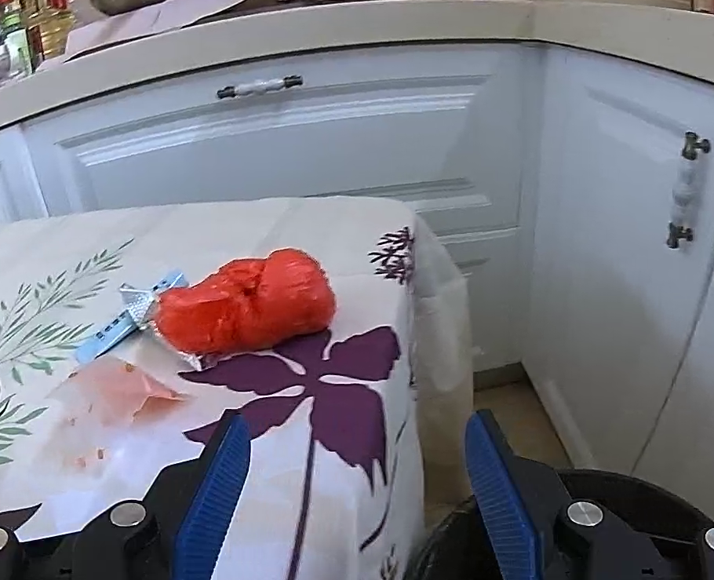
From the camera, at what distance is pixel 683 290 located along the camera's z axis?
422mm

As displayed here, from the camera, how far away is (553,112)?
644 mm

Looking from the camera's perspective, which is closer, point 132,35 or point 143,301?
point 143,301

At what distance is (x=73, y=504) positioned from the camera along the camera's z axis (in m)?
0.167

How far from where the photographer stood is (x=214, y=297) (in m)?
0.222

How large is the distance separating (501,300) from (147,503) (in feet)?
2.774

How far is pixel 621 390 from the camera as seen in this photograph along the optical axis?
22.43 inches

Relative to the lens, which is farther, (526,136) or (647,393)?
(526,136)

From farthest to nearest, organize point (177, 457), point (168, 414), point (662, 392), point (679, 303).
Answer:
point (662, 392) > point (679, 303) > point (168, 414) > point (177, 457)

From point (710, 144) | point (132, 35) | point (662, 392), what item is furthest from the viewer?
point (132, 35)

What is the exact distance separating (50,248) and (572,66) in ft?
2.185

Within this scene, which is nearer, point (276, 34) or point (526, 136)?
point (276, 34)

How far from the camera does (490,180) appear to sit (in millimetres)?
739

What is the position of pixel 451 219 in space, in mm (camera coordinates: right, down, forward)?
(152, -114, 767)

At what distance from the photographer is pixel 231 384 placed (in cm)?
22.7

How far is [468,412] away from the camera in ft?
1.824

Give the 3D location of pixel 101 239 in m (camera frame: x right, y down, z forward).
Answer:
(-0.239, -0.048, 0.409)

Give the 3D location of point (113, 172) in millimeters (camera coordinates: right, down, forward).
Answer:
(-367, -179, 653)

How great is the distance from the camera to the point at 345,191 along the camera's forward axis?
71.8 cm

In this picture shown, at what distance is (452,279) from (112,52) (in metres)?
0.540

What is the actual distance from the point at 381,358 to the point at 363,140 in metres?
0.507

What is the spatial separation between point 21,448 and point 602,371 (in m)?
0.676

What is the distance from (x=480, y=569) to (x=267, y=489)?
29.2cm
